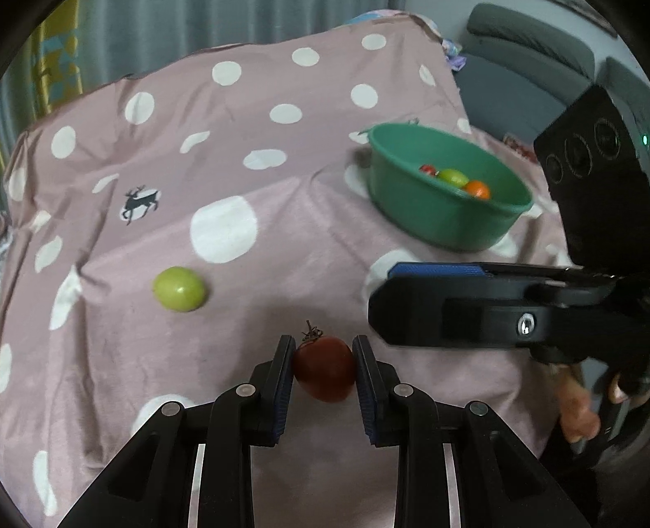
**Say which is nearer to the lens: the point at (387, 237) or the point at (518, 193).
a. the point at (387, 237)
b. the point at (518, 193)**
a. the point at (387, 237)

**Estimate depth: the point at (349, 139).
a. 22.1 centimeters
b. 82.3 centimeters
c. 42.7 centimeters
d. 158.7 centimeters**
c. 42.7 centimeters

**Give me the depth of the point at (434, 157).
a. 54.9 centimeters
b. 20.1 centimeters
c. 33.2 centimeters**
c. 33.2 centimeters

